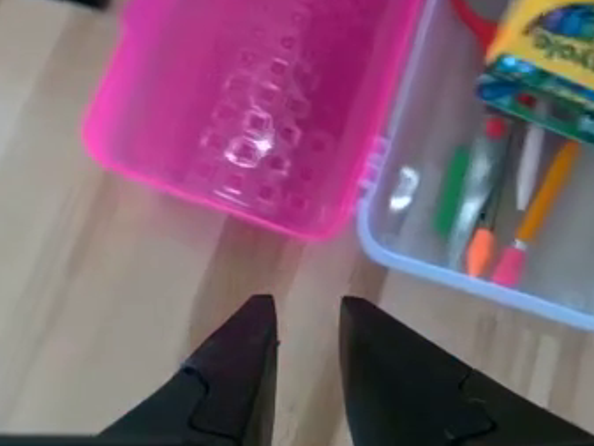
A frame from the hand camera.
The arm's lateral step to align the jaws with the orange pencil at (513, 258) is 11.2 cm to the right.
To be level with the orange pencil at (513, 258), the gripper must still advance 16.2 cm.
